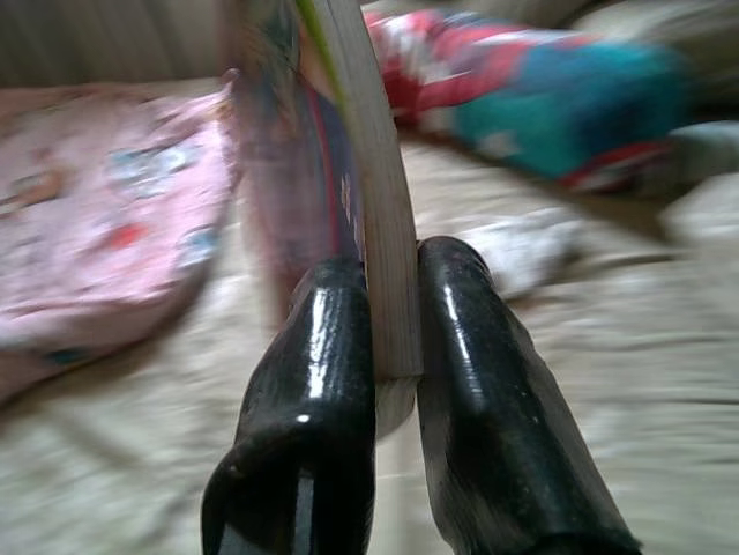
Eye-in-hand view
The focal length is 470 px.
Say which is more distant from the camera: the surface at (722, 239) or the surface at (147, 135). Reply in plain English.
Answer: Between the surface at (722, 239) and the surface at (147, 135), the object deeper in the scene is the surface at (147, 135).
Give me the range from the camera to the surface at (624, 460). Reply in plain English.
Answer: From where the picture was taken, the surface at (624, 460) is about 407 millimeters away.
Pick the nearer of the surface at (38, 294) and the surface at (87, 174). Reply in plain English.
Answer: Measured from the camera, the closer of the surface at (38, 294) and the surface at (87, 174) is the surface at (38, 294).
